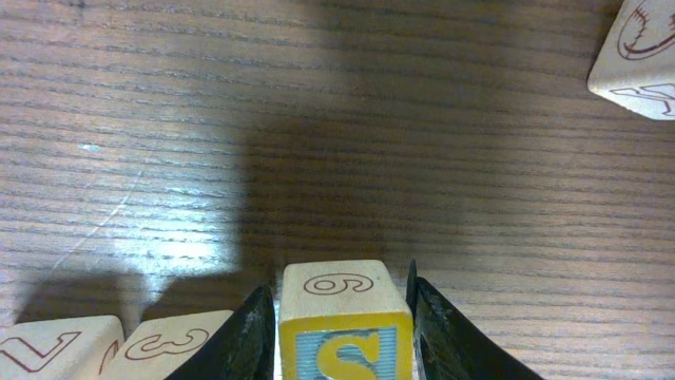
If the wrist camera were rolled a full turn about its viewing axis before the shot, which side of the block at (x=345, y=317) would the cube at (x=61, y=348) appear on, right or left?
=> Left.
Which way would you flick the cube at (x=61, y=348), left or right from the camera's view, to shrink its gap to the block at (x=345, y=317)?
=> Right.
